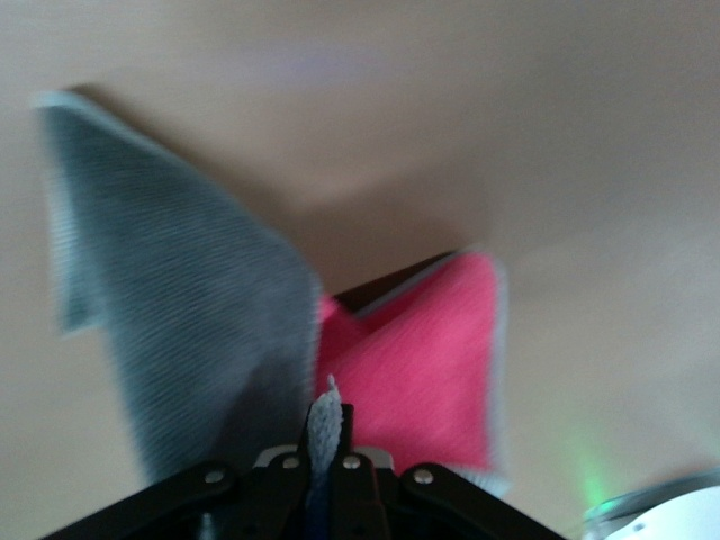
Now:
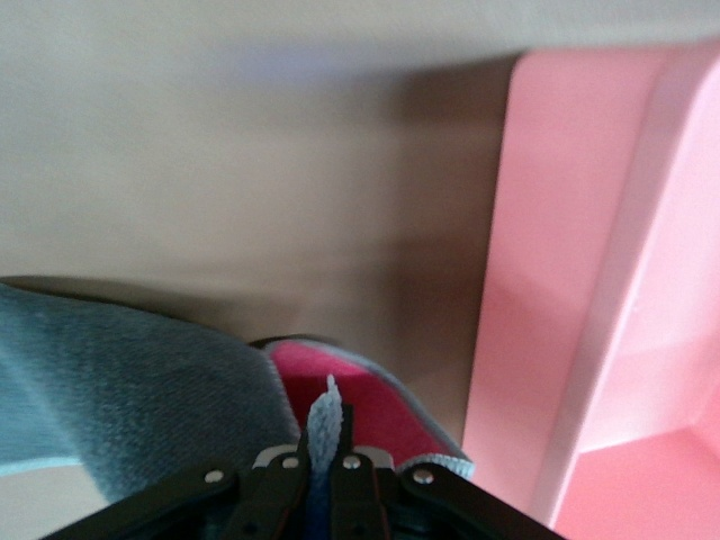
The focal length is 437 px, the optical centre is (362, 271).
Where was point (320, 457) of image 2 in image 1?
on the gripper
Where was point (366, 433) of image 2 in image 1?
moved
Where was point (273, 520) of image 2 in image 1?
on the gripper
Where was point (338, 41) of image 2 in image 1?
out of view
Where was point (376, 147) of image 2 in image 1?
out of view
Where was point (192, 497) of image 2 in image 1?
on the gripper
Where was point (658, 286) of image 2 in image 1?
out of view
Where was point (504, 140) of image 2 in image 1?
out of view
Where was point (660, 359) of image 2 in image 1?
out of view
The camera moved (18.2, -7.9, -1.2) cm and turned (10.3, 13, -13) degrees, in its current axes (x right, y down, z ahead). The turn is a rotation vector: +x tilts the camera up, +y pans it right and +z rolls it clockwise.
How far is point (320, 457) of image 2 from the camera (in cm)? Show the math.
Same point in image 1: it moves with the camera, so can't triangulate
Depth ≈ 12.7 cm
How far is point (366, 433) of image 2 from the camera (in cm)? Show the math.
Same point in image 1: it moved, so can't triangulate
Depth ≈ 18.0 cm
